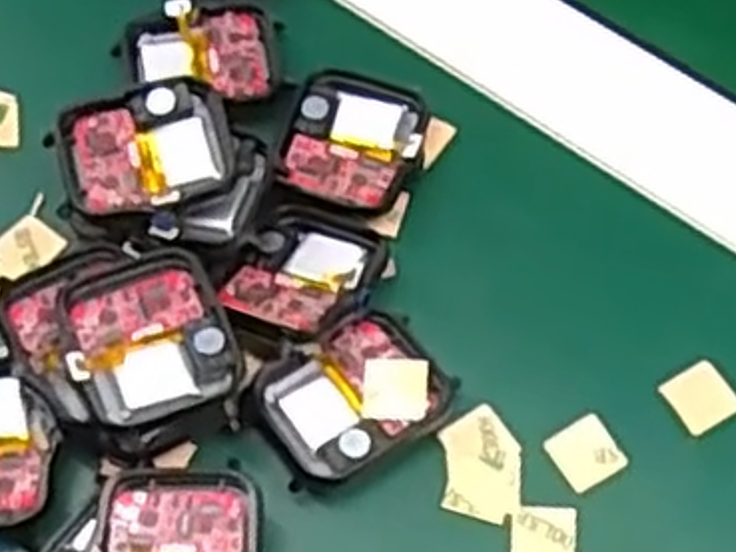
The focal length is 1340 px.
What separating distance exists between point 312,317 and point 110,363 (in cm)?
5.0

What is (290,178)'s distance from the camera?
0.356 meters

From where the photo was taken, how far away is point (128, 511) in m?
0.305

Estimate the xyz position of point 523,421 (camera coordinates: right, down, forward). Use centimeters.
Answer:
(3.9, 3.6, 33.3)

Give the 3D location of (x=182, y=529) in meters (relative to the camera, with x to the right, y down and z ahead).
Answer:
(-0.042, 0.057, 0.304)

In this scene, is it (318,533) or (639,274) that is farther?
(639,274)

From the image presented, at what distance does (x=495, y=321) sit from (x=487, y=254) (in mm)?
21

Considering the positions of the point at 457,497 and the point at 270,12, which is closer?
the point at 457,497

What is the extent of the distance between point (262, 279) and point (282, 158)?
37 millimetres

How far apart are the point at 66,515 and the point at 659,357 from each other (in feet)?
0.498

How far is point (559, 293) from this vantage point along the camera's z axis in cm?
35.3

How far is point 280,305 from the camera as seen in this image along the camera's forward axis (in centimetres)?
33.3

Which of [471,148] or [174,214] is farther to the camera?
[471,148]

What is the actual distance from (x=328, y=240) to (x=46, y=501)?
9.7cm

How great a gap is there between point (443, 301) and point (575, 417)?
46mm

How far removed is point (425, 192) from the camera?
0.366 m

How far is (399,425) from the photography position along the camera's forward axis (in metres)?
0.326

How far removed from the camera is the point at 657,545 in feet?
1.045

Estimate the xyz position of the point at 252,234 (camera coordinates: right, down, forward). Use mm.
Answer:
(-30, -11, 345)

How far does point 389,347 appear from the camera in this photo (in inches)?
13.28

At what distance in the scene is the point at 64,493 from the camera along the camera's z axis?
0.318 metres
